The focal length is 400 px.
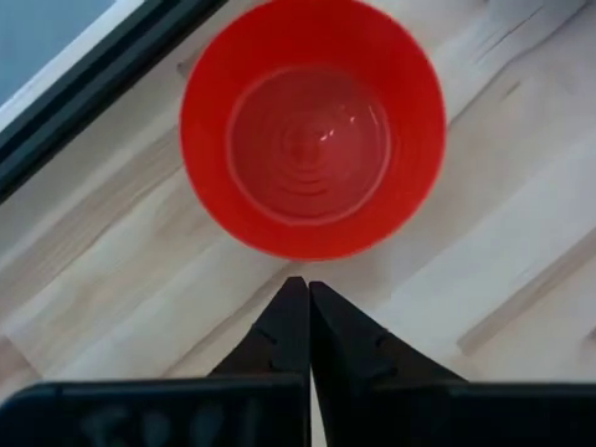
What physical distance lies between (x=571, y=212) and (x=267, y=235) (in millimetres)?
174

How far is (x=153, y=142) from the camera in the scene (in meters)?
0.23

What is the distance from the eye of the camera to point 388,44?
7.69 inches

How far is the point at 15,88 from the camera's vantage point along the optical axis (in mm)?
237

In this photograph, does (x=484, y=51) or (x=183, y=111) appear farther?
(x=484, y=51)

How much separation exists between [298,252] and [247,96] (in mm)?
96

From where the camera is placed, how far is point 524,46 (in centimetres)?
23.6

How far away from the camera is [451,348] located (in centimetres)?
23.5

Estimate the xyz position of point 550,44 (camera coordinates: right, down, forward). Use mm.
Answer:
(143, -102, 236)

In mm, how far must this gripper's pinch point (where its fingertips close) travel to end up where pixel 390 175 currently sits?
131

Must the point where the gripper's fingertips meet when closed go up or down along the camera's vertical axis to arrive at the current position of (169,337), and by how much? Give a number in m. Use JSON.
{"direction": "down", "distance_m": 0.046}

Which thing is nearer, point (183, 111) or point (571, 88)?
point (183, 111)

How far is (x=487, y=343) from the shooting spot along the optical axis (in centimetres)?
23.5

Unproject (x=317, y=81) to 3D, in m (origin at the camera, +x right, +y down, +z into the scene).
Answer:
(0.010, -0.081, 0.230)

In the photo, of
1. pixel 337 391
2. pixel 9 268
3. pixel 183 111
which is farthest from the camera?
pixel 9 268

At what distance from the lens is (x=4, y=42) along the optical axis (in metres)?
0.24

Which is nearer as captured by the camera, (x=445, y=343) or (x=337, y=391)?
(x=337, y=391)

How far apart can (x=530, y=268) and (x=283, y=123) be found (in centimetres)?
16.4

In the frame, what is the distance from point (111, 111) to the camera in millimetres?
229

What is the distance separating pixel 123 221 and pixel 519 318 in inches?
9.27

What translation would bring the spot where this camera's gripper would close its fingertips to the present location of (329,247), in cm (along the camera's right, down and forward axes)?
(1.1, -0.8, 9.0)

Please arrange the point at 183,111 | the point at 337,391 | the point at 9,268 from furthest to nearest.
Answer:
the point at 9,268, the point at 183,111, the point at 337,391

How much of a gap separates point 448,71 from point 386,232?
110 millimetres

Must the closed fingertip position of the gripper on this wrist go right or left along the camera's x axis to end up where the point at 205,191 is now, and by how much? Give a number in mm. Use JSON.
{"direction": "left", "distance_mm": 49}

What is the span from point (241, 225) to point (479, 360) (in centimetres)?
15.8

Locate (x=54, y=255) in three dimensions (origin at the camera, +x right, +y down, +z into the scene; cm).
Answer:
(-14.4, 1.9, 22.8)

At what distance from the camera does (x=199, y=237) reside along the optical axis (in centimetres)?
23.0
